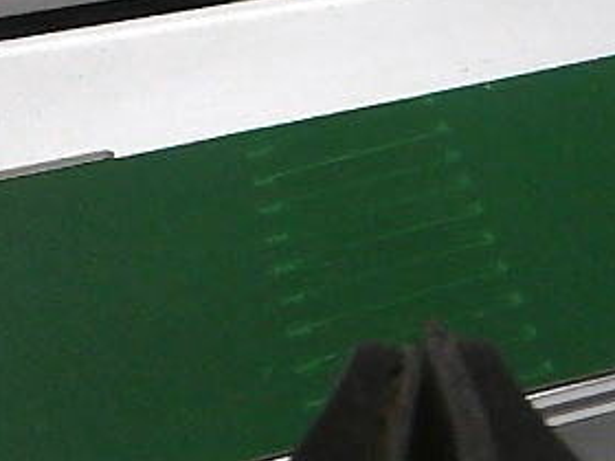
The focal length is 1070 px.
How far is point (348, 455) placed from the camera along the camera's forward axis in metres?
0.093

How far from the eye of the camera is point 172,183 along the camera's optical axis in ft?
1.388

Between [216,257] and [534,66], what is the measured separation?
23.4 cm

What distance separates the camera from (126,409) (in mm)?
356

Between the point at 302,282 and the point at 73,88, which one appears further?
the point at 73,88

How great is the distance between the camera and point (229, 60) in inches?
22.67

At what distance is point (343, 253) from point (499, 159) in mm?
74

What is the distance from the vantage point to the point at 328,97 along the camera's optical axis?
54.8cm

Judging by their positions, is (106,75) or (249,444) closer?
(249,444)

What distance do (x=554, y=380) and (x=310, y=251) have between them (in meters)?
0.101

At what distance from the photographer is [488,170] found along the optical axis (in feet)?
1.336

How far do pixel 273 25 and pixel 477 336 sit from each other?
0.947ft

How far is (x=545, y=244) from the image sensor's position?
379 millimetres

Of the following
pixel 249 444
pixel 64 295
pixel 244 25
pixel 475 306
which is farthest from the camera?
pixel 244 25

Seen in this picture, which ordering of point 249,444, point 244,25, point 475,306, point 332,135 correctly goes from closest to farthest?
point 249,444
point 475,306
point 332,135
point 244,25

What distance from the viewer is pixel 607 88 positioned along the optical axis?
42.9 cm

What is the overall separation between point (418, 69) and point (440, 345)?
0.453 meters

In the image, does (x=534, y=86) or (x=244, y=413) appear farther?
(x=534, y=86)

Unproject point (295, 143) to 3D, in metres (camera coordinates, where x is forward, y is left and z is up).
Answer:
(0.430, 0.005, 0.035)

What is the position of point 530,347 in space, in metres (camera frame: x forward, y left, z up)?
(0.352, -0.073, -0.039)

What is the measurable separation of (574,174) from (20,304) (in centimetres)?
20.5

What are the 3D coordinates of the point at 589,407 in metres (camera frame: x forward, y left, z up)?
(0.347, -0.092, -0.058)

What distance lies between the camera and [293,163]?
423mm
